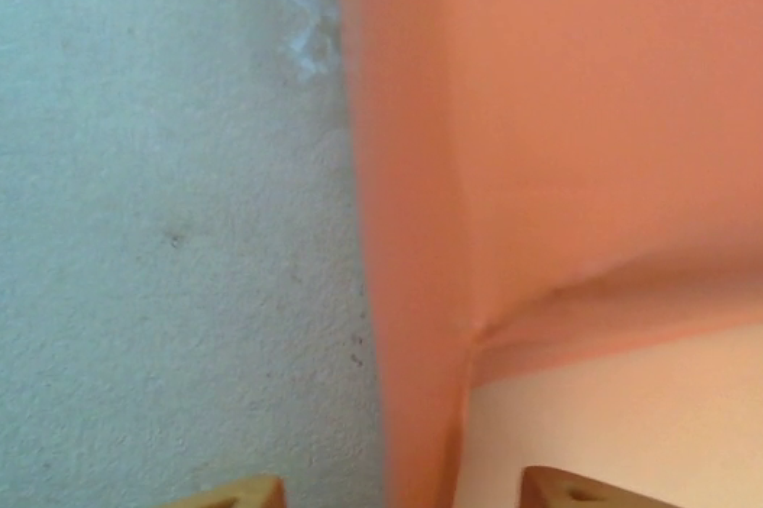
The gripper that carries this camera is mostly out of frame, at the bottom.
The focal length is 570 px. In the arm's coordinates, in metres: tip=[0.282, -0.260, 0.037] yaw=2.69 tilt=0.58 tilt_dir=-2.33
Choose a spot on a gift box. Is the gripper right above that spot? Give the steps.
Gift box: at (660, 424)
Where the gripper would land: (377, 468)
Offset right in the picture ≈ 0.061 m
Offset up in the picture ≈ 0.007 m
Picture right, in the arm's axes = (cos(yaw), sin(yaw)) = (cos(2.69), sin(2.69)) = (-0.900, 0.436)
Picture up, in the arm's axes = (-sin(yaw), cos(yaw)) = (-0.436, -0.900)
Move = offset right * picture right + offset up * picture up = 0.061 * (-0.900, 0.436) + 0.007 * (-0.436, -0.900) = (-0.058, 0.020) m
Target = tip + move = (0.282, -0.260) + (-0.058, 0.020) = (0.224, -0.240) m
Distance to move = sqrt((-0.058)^2 + 0.020^2) = 0.061 m
Lined up (within 0.02 m)? 0.061 >= 0.02, so no
